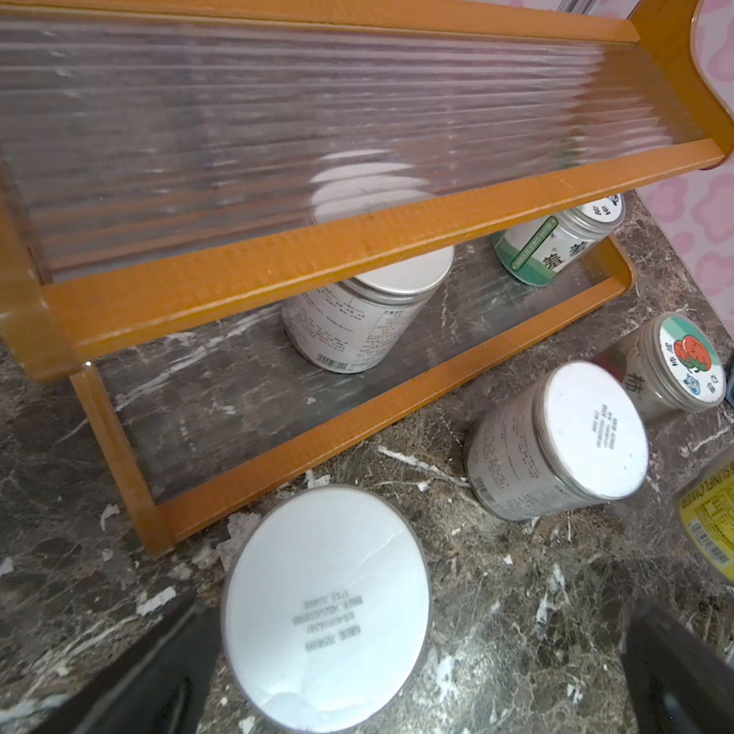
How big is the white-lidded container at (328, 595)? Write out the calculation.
True size ~ 8.2 cm
Edge pixels: (238, 559), (416, 661)
Size in pixels = sqrt((416 - 238)**2 + (661 - 559)**2) = 205 px
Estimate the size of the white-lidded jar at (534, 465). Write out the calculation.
True size ~ 12.3 cm
Edge pixels: (479, 498), (633, 407)
Size in pixels = sqrt((633 - 479)**2 + (498 - 407)**2) = 179 px
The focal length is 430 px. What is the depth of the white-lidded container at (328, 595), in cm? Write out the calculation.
Depth = focal length * true size / size in pixels = 430 * 8.2 / 205 = 17.2 cm
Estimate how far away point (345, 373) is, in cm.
30.6
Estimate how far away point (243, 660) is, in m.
0.152
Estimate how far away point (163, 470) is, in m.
0.249
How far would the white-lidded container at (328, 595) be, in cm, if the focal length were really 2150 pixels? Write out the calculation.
Depth = focal length * true size / size in pixels = 2150 * 8.2 / 205 = 86.0 cm
